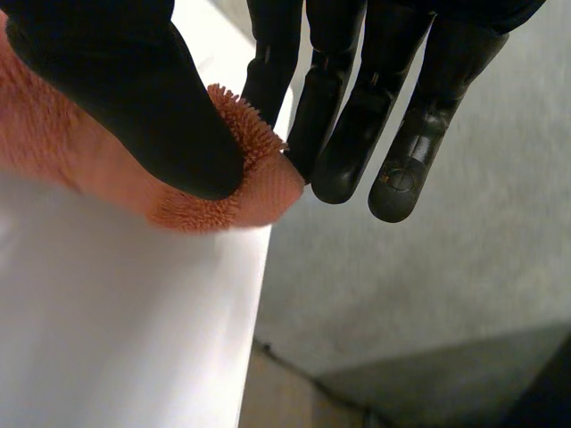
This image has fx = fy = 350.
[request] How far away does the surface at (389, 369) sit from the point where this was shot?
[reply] 119.8 cm
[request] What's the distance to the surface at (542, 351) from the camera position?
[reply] 96.4 cm
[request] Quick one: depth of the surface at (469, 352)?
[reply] 104.3 cm
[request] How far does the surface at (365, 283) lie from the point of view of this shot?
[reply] 97.3 cm
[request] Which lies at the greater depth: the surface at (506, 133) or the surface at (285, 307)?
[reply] The surface at (285, 307)
